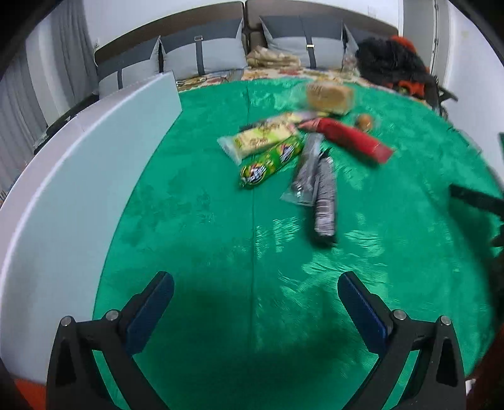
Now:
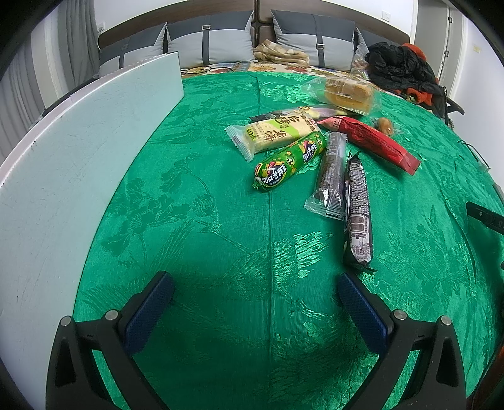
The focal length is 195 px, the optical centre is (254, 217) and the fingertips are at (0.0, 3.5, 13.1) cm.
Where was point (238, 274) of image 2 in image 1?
[228, 251]
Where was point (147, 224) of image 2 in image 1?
[159, 220]
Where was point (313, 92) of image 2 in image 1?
[296, 97]
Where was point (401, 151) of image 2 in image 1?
[373, 144]
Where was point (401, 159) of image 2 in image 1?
[373, 150]
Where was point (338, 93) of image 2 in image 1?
[316, 97]
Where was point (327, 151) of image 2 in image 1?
[303, 151]
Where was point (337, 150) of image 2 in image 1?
[311, 149]
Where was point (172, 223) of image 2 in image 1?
[178, 217]
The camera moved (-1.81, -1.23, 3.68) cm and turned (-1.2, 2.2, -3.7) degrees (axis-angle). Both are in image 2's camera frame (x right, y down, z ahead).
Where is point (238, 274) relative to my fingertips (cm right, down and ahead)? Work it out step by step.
Same point in image 1: (228, 251)
Lens distortion: small
Without the rotation = (228, 251) rotated by (1.2, -2.2, 3.7) degrees = (218, 245)
Disparity in y = 245 − 274 = -29 px
Pixels from centre = 245 − 217 = 28 px
Depth = (focal length × move down − pixels from centre × move ahead) ÷ disparity = (195 × (-1.23) − 28 × 3.68) ÷ (-29) = (-239.85 − 103.04) ÷ (-29) = -342.89 ÷ (-29) = 11.8 cm
Right of the camera = (x − centre x) × depth ÷ focal length = (238 − 254) × 11.8 ÷ 195 = -1.0 cm
Down from the camera = (y − centre y) × depth ÷ focal length = (274 − 217) × 11.8 ÷ 195 = 3.4 cm
From the fingertips = (right, down, depth) − fingertips = (-1.0, 3.4, 11.8) − (0.0, 3.5, 13.1) = (-1.0, -0.1, -1.3) cm
Would closing now pinch that exact spot? yes
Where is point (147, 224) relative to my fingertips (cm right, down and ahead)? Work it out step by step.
Same point in image 1: (159, 220)
Lens distortion: significant, but it mostly cancels in the depth
Without the rotation = (159, 220) rotated by (1.2, -2.2, 3.7) degrees = (150, 209)
Disparity in y = 209 − 224 = -15 px
Pixels from centre = 209 − 217 = -8 px
Depth = (focal length × move down − pixels from centre × move ahead) ÷ disparity = (195 × (-1.23) − (-8) × 3.68) ÷ (-15) = (-239.85 − (-29.44)) ÷ (-15) = -210.41 ÷ (-15) = 14.0 cm
Right of the camera ≈ -8.5 cm
Down from the camera ≈ 0.6 cm
From the fingertips = (right, down, depth) − fingertips = (-8.5, 0.6, 14.0) − (0.0, 3.5, 13.1) = (-8.5, -2.9, 0.9) cm
Would closing now pinch that exact spot? no
